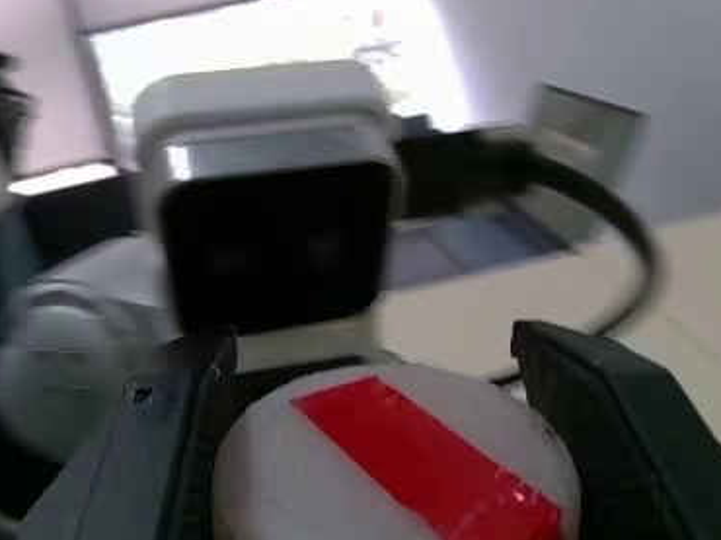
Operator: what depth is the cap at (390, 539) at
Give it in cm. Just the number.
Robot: 7.0
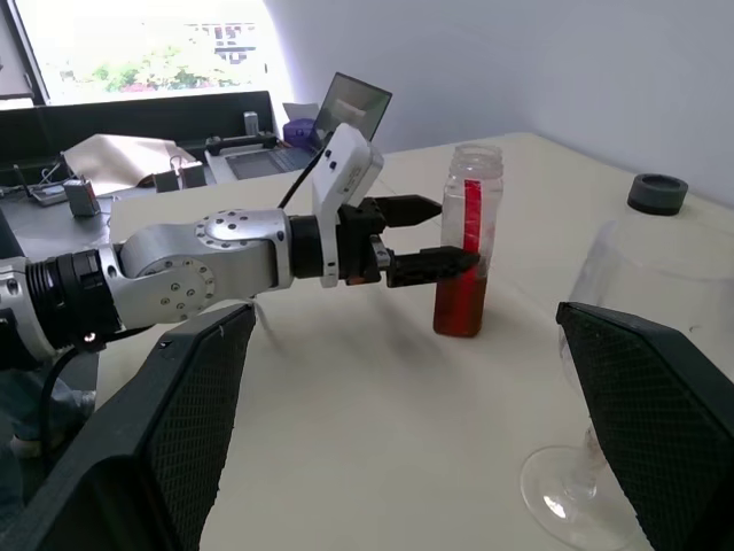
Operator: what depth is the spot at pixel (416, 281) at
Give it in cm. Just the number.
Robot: 32.2
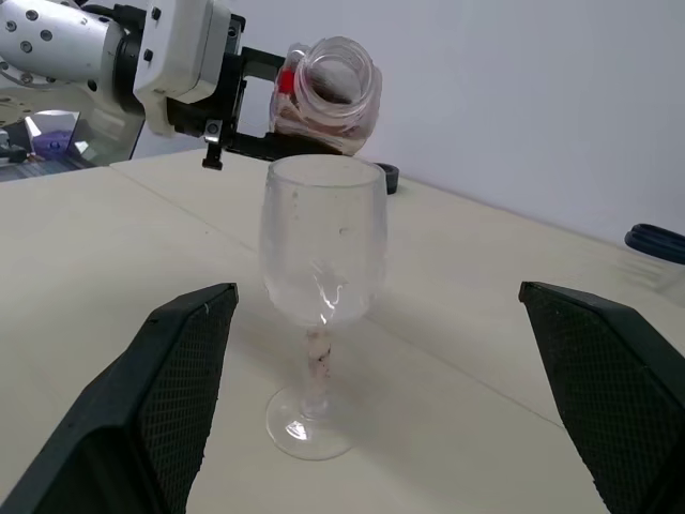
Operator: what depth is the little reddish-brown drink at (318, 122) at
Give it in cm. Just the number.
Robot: 22.1
